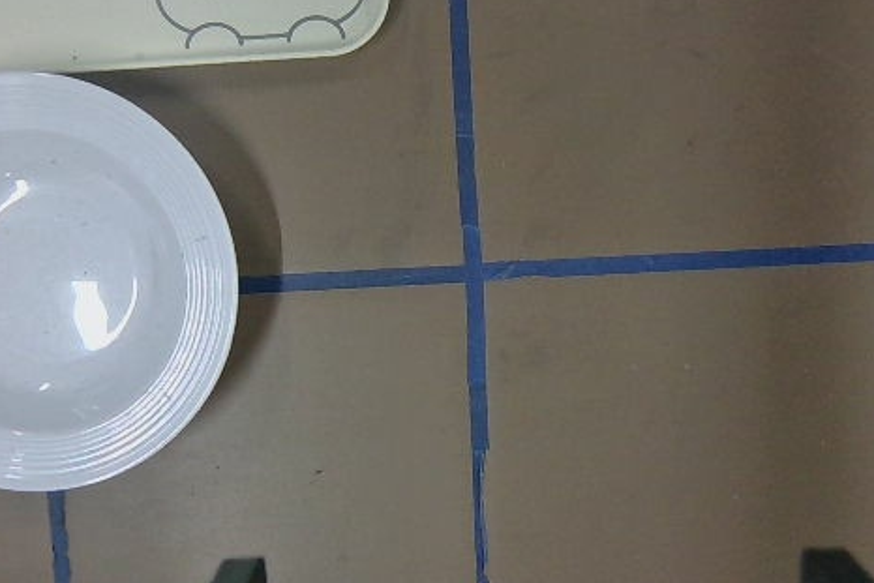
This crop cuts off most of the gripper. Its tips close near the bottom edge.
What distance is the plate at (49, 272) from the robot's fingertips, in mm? approx. 411 millimeters
